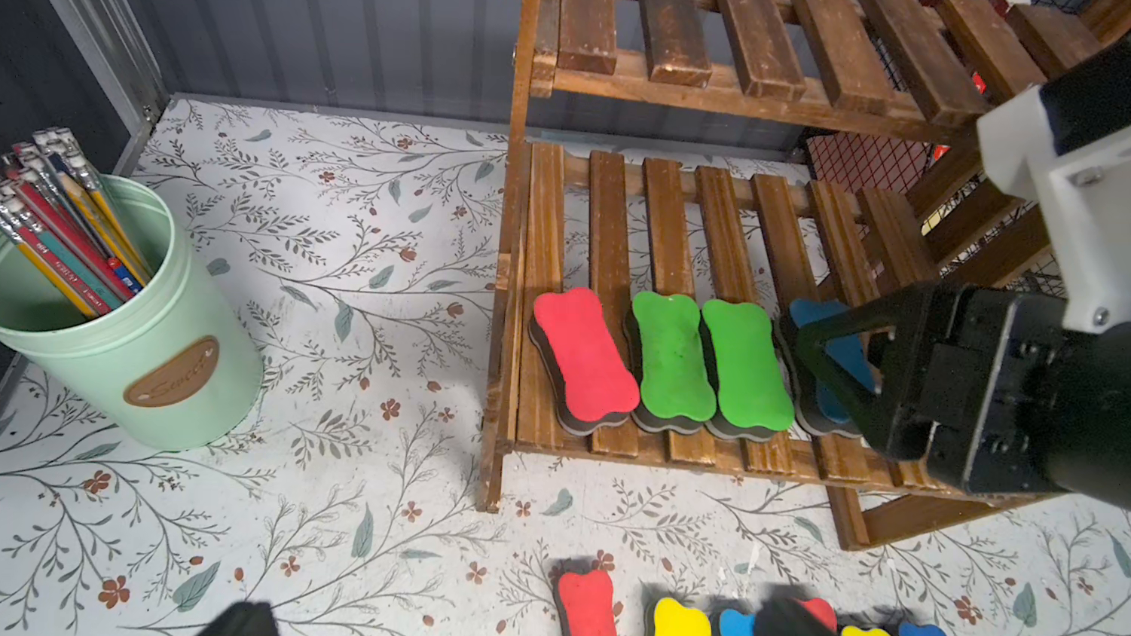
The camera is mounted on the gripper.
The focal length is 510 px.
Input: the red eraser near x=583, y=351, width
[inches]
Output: Something like 1.5 inches.
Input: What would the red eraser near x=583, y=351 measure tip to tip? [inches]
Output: Somewhere around 2.8 inches.
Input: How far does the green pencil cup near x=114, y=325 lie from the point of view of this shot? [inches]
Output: The depth is 10.3 inches.
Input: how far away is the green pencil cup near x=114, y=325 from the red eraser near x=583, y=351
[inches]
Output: Roughly 9.5 inches in a straight line.
